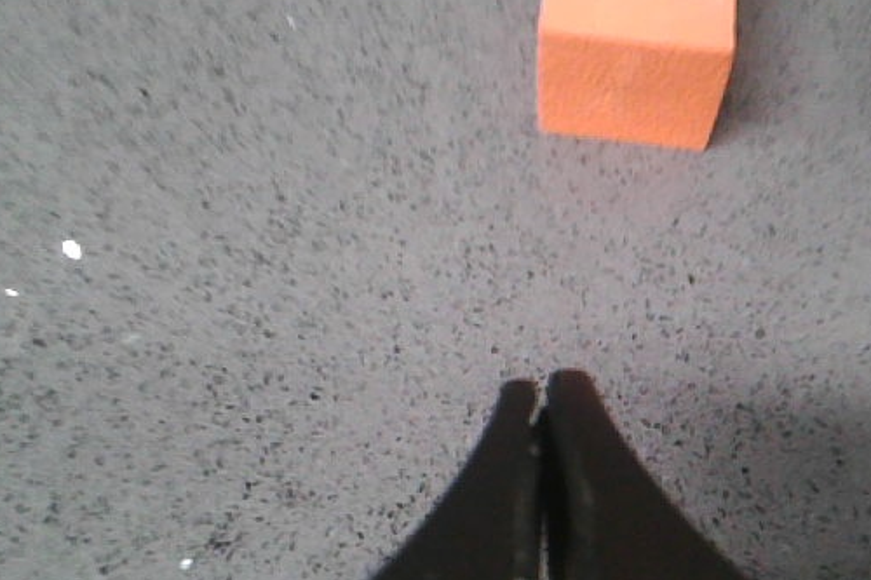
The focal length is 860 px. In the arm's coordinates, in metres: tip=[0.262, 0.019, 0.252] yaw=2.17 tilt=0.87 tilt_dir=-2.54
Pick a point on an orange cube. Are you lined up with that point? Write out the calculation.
Orange cube: pixel (636, 26)
Where the gripper would land, going straight down: (567, 572)
Offset right in the picture ≈ 0.024 m
Offset up in the picture ≈ 0.140 m
Picture right, in the arm's axes = (cos(yaw), sin(yaw)) = (cos(2.17), sin(2.17)) = (-0.564, 0.826)
Picture up, in the arm's axes = (-sin(yaw), cos(yaw)) = (-0.826, -0.564)
Move = offset right × picture right + offset up × picture up = 0.024 × (-0.564, 0.826) + 0.140 × (-0.826, -0.564) = (-0.129, -0.059) m
New position = tip + move = (0.262, 0.019) + (-0.129, -0.059) = (0.133, -0.040) m
Distance to move = √((-0.129)² + (-0.059)²) = 0.142 m
Lined up (within 0.02 m)? 0.142 ≥ 0.02, so no
